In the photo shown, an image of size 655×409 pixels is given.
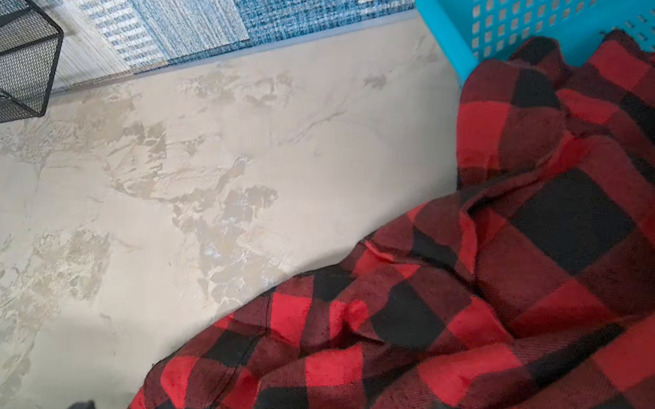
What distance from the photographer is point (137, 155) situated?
43.7 centimetres

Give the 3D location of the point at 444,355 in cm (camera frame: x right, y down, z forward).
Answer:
(5.9, 7.4, 20.0)

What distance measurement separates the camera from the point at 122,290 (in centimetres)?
36.9

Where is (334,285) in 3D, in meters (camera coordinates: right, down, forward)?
(0.003, 0.060, 0.285)

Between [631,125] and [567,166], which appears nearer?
[567,166]

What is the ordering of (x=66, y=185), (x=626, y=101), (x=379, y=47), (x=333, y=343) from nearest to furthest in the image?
(x=333, y=343), (x=626, y=101), (x=379, y=47), (x=66, y=185)

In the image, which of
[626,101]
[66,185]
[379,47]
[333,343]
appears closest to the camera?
[333,343]

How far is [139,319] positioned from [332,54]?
348mm

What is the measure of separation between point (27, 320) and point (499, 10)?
579 millimetres

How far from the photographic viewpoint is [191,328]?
0.339 metres

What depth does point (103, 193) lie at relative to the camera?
427 millimetres

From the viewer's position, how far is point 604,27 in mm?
367

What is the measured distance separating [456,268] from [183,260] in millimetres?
272

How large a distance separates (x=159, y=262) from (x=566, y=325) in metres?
0.348

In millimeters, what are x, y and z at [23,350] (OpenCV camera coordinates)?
(-365, 165, 368)

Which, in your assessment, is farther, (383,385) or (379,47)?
(379,47)

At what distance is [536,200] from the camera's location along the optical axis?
0.687ft

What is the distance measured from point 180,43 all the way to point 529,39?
1.305 feet

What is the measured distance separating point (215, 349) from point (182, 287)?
9.3 cm

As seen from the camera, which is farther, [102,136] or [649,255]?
[102,136]

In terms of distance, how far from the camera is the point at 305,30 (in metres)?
0.469

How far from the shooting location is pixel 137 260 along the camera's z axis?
1.248 ft

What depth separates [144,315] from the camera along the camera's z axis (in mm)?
354
